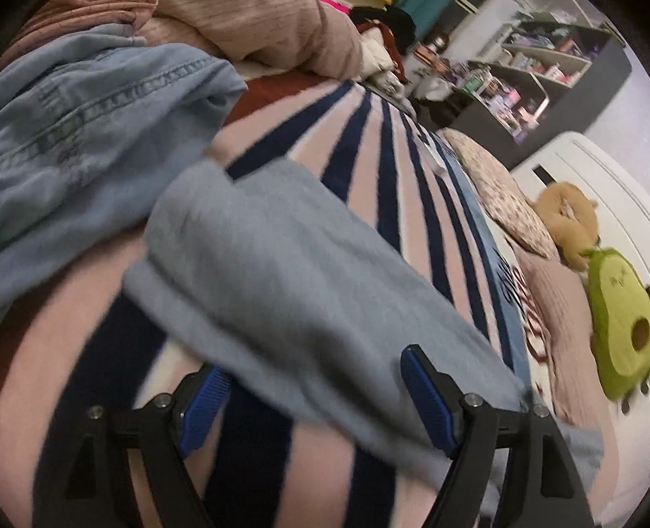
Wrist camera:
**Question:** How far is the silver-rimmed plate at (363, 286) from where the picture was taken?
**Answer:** not found

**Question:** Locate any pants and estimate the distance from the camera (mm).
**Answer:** (286, 264), 105 mm

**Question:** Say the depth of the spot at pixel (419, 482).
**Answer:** 105 mm

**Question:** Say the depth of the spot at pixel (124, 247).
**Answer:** 102 mm

